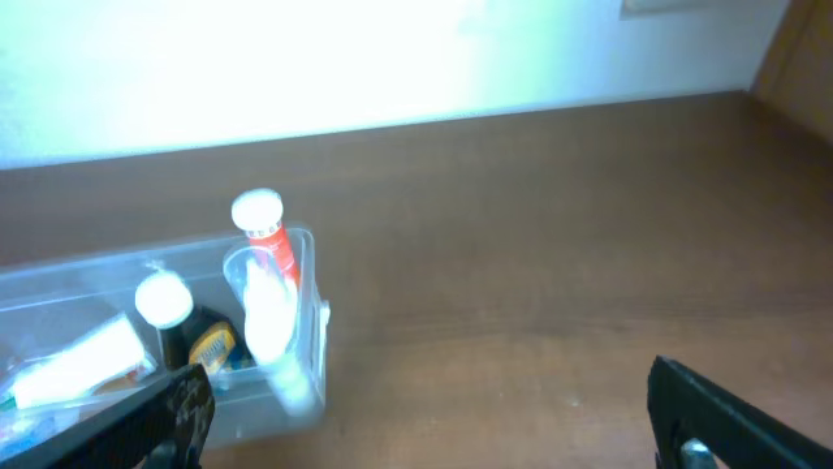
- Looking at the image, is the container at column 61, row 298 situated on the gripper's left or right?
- Left
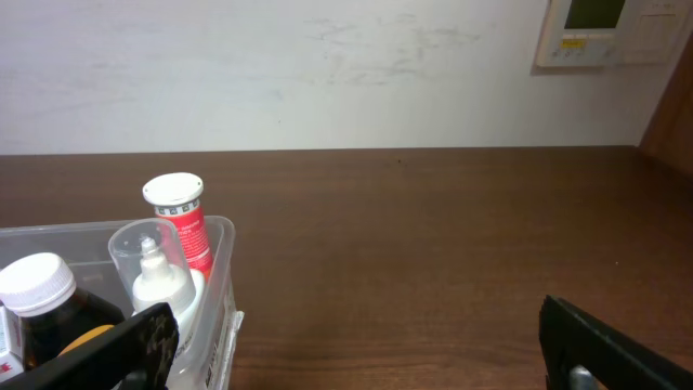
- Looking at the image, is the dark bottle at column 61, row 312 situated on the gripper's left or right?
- Left
